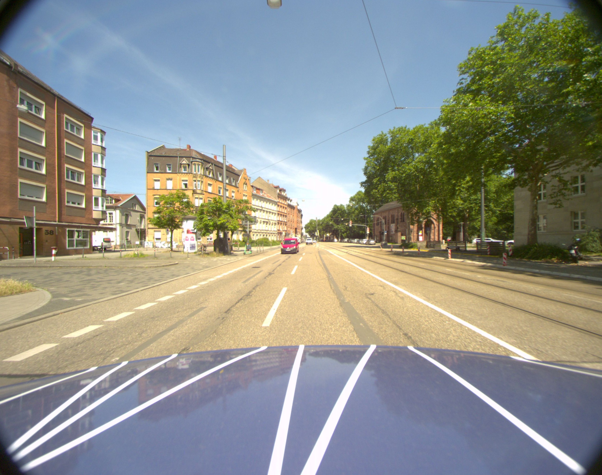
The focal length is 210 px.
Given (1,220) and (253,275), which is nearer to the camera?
(253,275)

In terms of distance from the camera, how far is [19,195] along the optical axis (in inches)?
730

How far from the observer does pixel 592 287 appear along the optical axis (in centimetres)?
682

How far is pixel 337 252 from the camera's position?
23.9 m

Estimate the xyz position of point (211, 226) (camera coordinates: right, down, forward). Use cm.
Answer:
(-840, -120, 1961)

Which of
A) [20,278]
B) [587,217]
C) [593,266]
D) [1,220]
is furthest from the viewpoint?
[587,217]

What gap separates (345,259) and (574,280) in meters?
11.0

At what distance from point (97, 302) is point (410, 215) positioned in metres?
45.2

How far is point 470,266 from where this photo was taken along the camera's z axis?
12073 millimetres

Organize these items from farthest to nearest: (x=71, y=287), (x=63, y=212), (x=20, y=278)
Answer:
(x=63, y=212), (x=20, y=278), (x=71, y=287)

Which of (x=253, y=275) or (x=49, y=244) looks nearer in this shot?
(x=253, y=275)

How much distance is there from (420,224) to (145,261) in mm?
52681

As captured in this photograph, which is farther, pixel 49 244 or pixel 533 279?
pixel 49 244

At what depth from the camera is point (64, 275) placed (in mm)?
10638

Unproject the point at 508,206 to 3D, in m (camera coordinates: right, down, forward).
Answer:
(50.81, -8.21, 51.92)

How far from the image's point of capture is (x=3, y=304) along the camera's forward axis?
582cm

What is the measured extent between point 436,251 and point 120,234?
54044mm

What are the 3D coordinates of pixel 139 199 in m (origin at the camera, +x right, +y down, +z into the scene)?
(-35.66, -8.74, 46.23)

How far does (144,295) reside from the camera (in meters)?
6.99

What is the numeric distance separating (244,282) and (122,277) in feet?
21.7

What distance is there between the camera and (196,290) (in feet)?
24.3

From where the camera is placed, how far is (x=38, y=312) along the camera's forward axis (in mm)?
5324

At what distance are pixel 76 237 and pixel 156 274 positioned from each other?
2174 centimetres
